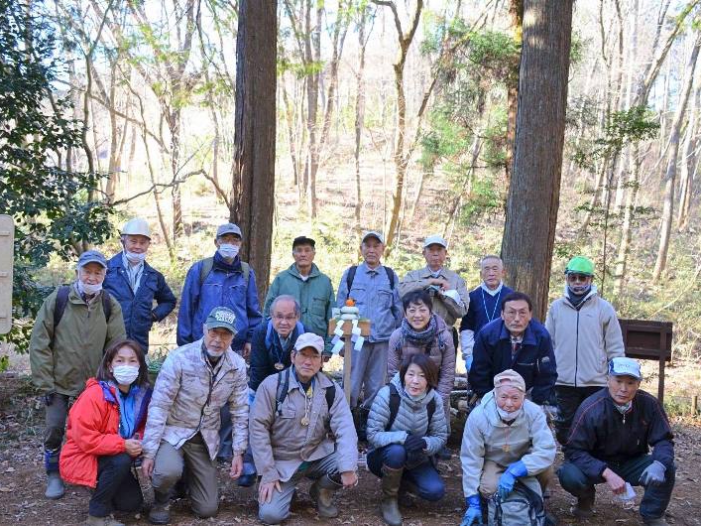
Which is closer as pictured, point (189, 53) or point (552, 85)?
point (552, 85)

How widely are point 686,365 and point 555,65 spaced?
1091cm

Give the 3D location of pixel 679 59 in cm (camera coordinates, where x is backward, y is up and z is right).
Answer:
(-3523, 1089, 1758)

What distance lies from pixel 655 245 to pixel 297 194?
47.5ft

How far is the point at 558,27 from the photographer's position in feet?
23.2

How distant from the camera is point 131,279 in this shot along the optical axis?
5.51 m

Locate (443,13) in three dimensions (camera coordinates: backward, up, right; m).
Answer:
(-19.25, 7.31, 2.73)

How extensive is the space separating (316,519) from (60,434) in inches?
78.2

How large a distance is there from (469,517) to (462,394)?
2.30 m

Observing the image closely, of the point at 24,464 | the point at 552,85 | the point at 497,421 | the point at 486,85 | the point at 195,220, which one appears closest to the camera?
the point at 497,421

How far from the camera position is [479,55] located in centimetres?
1277

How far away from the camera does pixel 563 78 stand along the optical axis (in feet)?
23.4

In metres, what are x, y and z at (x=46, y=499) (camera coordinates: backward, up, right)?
(-4.75, -1.72, -2.22)

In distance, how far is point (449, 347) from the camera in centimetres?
528

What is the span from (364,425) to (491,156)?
9.24 meters

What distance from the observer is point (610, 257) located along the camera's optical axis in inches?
772

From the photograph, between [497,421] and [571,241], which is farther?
[571,241]

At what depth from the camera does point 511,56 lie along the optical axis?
12442 millimetres

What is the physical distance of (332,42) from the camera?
2513 cm

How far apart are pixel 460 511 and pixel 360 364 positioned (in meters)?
1.72

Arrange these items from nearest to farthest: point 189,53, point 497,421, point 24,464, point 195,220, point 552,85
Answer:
1. point 497,421
2. point 24,464
3. point 552,85
4. point 189,53
5. point 195,220

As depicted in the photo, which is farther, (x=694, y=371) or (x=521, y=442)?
(x=694, y=371)

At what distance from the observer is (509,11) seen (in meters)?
12.7
